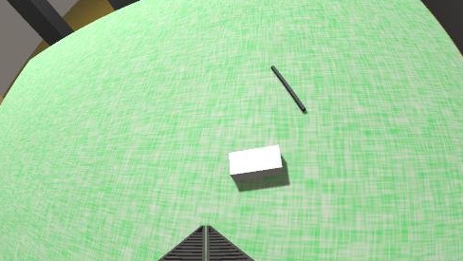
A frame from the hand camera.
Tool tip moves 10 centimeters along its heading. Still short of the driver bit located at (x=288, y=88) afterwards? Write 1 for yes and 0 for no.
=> 0
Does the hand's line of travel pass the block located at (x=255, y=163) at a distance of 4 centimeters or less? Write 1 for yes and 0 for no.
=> 0
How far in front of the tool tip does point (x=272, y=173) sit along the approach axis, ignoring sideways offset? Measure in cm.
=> approximately 2.0 centimeters
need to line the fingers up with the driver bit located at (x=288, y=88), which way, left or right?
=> right
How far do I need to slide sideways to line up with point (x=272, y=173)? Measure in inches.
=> right 2.0 inches
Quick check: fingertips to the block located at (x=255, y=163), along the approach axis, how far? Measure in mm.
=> approximately 22 millimeters
